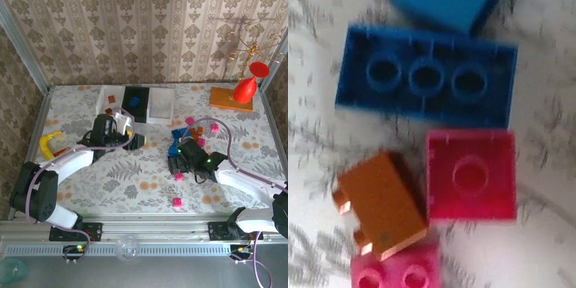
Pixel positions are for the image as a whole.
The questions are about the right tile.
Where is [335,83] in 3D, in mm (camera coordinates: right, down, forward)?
(-41, -25, 183)

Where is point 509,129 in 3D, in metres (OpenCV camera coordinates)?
(0.032, -0.006, 0.176)

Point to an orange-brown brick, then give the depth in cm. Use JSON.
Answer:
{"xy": [381, 202], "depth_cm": 14.8}

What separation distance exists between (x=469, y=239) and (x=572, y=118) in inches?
2.51

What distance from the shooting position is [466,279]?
0.577 feet

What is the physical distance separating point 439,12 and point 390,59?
0.03 m

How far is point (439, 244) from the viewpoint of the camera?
0.18 meters

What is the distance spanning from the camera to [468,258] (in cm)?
17.6

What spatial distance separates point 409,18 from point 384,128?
47mm

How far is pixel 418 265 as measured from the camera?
156 millimetres

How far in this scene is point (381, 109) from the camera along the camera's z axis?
0.16 m

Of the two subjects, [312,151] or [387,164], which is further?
[312,151]

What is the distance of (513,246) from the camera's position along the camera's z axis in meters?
0.17

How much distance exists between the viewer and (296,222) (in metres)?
0.18

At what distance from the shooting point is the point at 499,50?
155mm

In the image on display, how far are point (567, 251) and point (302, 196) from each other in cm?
10.9

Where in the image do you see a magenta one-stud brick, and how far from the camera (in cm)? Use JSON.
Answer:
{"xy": [470, 174], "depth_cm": 15.5}

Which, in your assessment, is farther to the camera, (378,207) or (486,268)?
(486,268)

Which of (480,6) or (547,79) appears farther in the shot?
(547,79)
